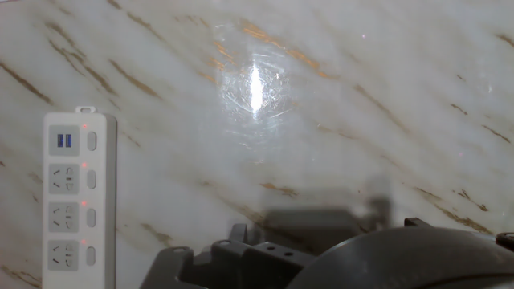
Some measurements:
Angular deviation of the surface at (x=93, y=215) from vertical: 87 deg
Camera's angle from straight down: 1 deg
